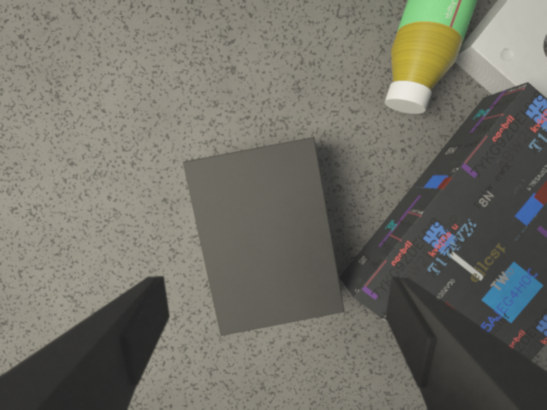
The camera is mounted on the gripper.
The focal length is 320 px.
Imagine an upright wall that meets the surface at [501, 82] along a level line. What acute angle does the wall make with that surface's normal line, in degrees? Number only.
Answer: 90
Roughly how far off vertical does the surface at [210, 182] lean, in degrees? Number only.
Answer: 90
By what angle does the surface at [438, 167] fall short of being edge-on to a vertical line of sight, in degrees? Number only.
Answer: 0
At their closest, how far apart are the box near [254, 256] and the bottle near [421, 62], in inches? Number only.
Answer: 2.5
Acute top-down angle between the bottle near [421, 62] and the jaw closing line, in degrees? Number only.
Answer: 72
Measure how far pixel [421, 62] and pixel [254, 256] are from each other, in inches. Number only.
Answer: 7.1
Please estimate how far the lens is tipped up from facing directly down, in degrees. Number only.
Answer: 6
